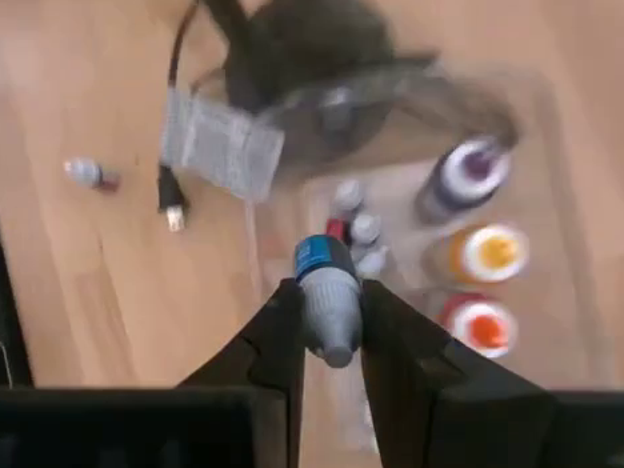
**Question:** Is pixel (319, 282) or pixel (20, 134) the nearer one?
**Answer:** pixel (319, 282)

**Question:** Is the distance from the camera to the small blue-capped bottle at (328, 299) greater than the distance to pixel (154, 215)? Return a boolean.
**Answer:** False

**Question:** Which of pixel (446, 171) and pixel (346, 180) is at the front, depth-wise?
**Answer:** pixel (446, 171)

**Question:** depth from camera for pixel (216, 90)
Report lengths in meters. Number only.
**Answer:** 0.345

